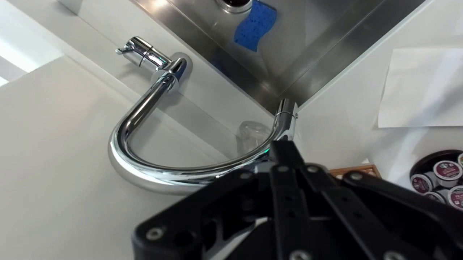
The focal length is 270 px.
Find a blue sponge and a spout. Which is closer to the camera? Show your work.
Blue sponge: pixel (255, 25), depth ≈ 66.9 cm
Spout: pixel (159, 177), depth ≈ 25.6 cm
Comparison: 25.6 < 66.9
Closer: spout
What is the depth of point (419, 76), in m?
0.54
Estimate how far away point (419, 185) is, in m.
0.62
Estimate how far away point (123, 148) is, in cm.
30.2
